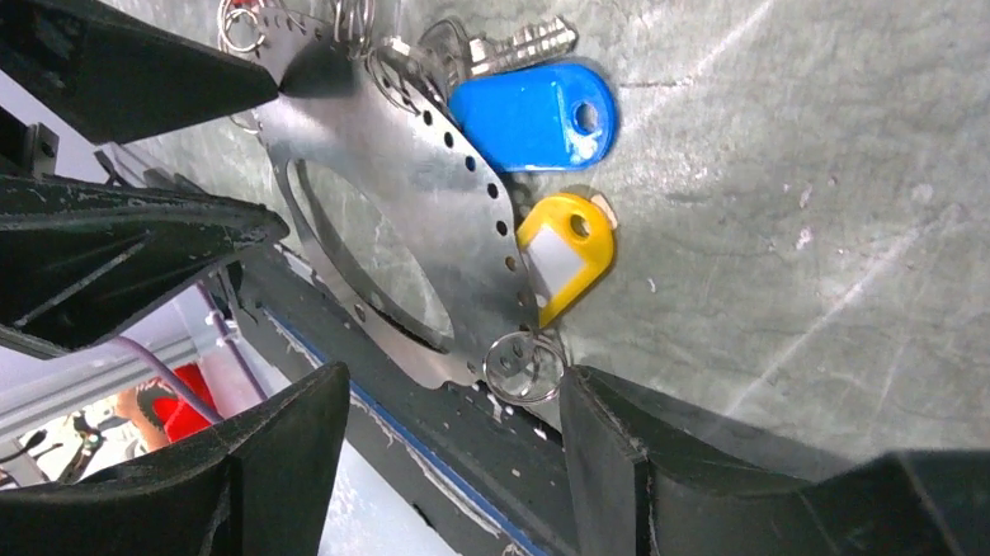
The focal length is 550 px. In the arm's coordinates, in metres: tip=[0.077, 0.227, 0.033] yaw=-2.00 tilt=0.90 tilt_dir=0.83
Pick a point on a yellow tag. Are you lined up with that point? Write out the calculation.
Yellow tag: at (566, 229)
Spot straight below the gripper: (519, 335)
Gap right in the image ~ 0.013 m
Gap up in the image ~ 0.040 m
Image right, in the arm's axes = (cos(yaw), sin(yaw)) = (cos(-2.00), sin(-2.00)) = (-0.416, -0.909)
Image up, in the arm's axes = (-sin(yaw), cos(yaw)) = (0.909, -0.416)
Move = gap right * image right + gap up * image up = 0.013 * (-0.416, -0.909) + 0.040 * (0.909, -0.416) = (0.031, -0.028) m
Goal = tip + move = (0.077, 0.227) + (0.031, -0.028) = (0.108, 0.199) m
Distance to move = sqrt(0.031**2 + (-0.028)**2) = 0.042 m
Lined up (within 0.02 m)? 0.042 >= 0.02, so no
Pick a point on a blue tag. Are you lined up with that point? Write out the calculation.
Blue tag: at (536, 113)
Spot straight below the gripper: (519, 335)
Gap right in the image ~ 0.002 m
Gap up in the image ~ 0.065 m
Image right, in the arm's axes = (cos(yaw), sin(yaw)) = (cos(-2.00), sin(-2.00)) = (-0.416, -0.909)
Image up, in the arm's axes = (-sin(yaw), cos(yaw)) = (0.909, -0.416)
Move = gap right * image right + gap up * image up = 0.002 * (-0.416, -0.909) + 0.065 * (0.909, -0.416) = (0.058, -0.029) m
Goal = tip + move = (0.077, 0.227) + (0.058, -0.029) = (0.135, 0.198) m
Distance to move = sqrt(0.058**2 + (-0.029)**2) = 0.065 m
Lined up (within 0.02 m)? 0.065 >= 0.02, so no
